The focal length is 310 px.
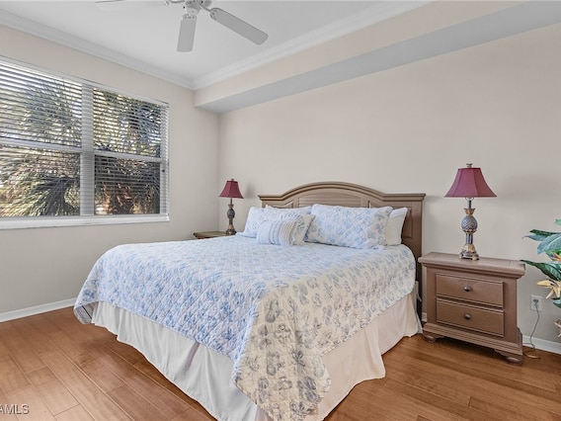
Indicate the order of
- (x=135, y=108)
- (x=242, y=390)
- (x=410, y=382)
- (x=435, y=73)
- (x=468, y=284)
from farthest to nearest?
(x=135, y=108), (x=435, y=73), (x=468, y=284), (x=410, y=382), (x=242, y=390)

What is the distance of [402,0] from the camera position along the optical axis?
8.10ft

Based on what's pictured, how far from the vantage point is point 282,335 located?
135 centimetres

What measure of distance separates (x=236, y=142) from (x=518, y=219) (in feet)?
11.1

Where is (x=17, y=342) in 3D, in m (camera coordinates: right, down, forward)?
(-2.03, 1.02, 2.36)

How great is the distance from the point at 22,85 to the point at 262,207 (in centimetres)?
277

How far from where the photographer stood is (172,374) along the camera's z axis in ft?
5.99

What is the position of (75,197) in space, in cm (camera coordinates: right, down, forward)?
(-221, -14, 330)

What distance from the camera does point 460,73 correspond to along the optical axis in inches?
107

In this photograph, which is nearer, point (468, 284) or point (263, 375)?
point (263, 375)

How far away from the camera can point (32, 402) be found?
166cm

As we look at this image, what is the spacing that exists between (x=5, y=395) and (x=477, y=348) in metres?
3.11

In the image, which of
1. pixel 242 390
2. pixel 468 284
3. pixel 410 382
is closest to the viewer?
pixel 242 390

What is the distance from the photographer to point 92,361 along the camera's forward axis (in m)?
2.09

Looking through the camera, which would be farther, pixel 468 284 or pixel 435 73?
pixel 435 73

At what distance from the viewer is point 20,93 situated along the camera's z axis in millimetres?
2886

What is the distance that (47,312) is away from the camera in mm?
3004

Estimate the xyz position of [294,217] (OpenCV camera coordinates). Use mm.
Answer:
(136, 70, 2951)

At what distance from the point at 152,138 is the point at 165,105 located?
1.58 ft

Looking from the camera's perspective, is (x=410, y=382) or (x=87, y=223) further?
(x=87, y=223)

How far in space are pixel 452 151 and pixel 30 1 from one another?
3798mm

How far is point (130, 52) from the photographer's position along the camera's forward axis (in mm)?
3405

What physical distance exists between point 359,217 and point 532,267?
1356 mm
